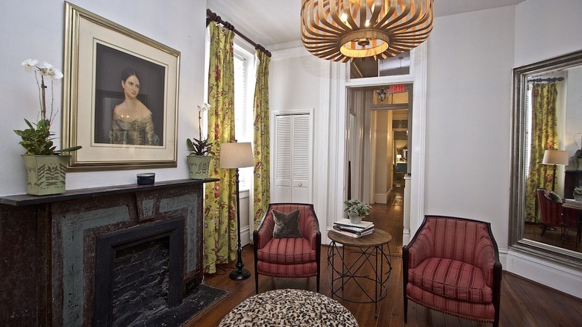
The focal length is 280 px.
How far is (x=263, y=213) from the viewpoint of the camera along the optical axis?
435cm

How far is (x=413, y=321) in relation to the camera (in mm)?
2414

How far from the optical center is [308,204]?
133 inches

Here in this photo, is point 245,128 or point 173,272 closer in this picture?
point 173,272

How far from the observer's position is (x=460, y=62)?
370 cm

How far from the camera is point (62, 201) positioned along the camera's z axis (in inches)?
70.7

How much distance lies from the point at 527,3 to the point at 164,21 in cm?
410

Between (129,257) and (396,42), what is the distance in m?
2.67

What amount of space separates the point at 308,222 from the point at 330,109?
196 centimetres

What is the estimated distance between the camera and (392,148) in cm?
1006

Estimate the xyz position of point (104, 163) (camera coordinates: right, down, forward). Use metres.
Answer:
(-1.40, 0.00, 2.12)

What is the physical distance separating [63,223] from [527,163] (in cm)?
457

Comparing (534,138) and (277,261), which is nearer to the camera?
(277,261)

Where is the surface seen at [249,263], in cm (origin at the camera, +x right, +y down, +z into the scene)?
(-54, 132, 368)

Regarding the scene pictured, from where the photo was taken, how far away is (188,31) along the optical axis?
9.42 feet

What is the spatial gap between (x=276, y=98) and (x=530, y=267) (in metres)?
4.08

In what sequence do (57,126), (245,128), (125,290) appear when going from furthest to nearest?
(245,128) > (125,290) > (57,126)

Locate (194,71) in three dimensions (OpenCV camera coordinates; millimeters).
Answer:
(-1020, -973, 2963)

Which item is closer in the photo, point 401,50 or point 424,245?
point 401,50

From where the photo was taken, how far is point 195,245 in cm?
285

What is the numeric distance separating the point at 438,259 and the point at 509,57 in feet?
8.94

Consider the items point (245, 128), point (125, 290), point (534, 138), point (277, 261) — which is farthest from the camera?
point (245, 128)

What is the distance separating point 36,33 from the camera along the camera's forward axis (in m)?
1.74
